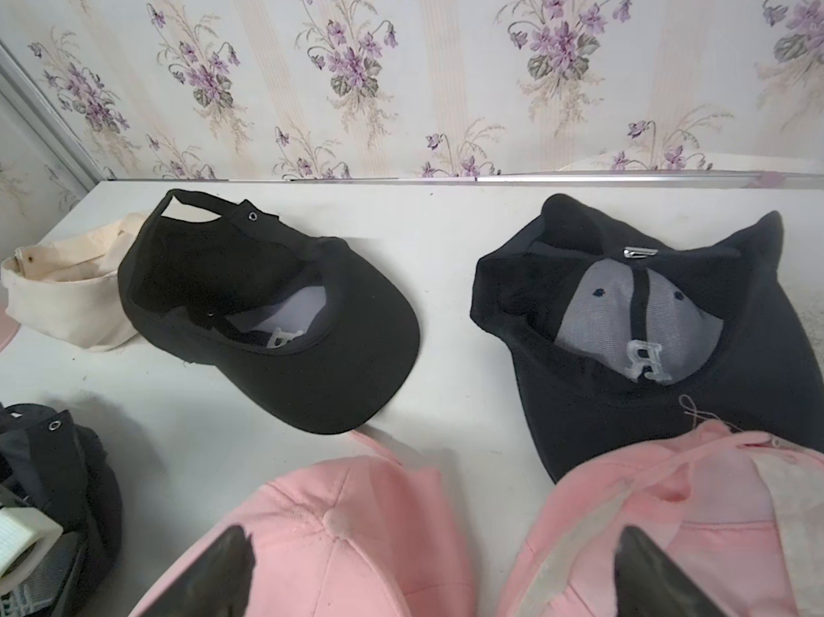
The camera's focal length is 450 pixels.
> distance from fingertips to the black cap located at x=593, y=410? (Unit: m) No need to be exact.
0.24 m
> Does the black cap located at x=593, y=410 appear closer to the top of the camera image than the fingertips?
yes
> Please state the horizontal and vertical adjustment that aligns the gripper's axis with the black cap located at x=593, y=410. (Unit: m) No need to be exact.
right by 0.12 m, down by 0.12 m
